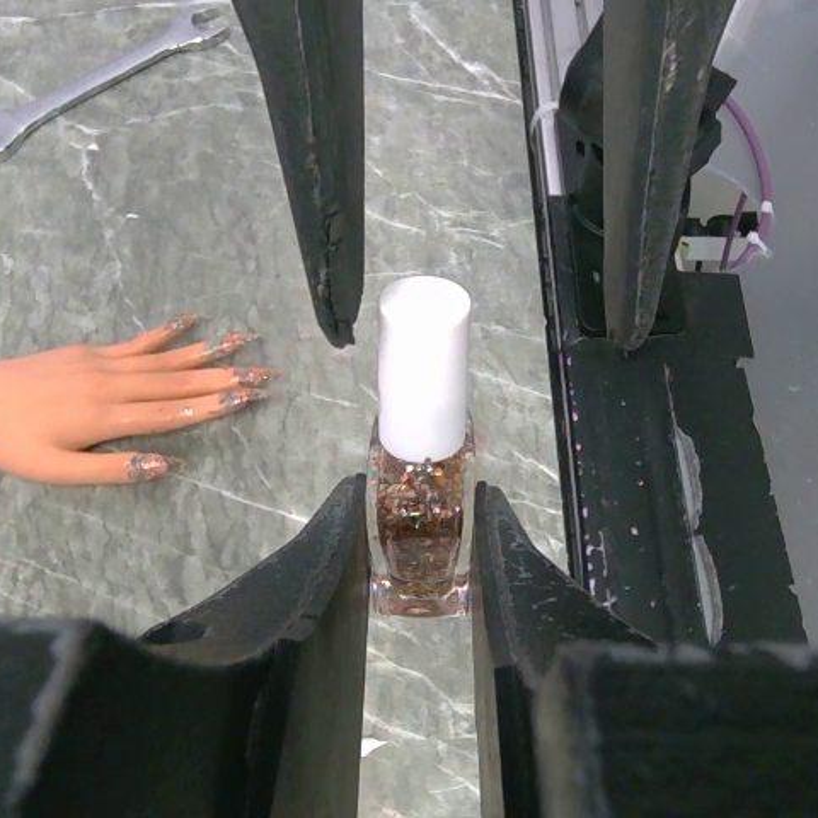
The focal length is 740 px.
[request] the white cap near (x=423, y=299), width
In m, please. Number only.
[reply] 0.015
[request] How far does the white cap near (x=423, y=299) extend at its longest, in m? Number only.
[reply] 0.032
[request] Estimate the real-world distance between the steel wrench near (x=7, y=123) and the white cap near (x=423, y=299). In m, please. Number only.
[reply] 0.557
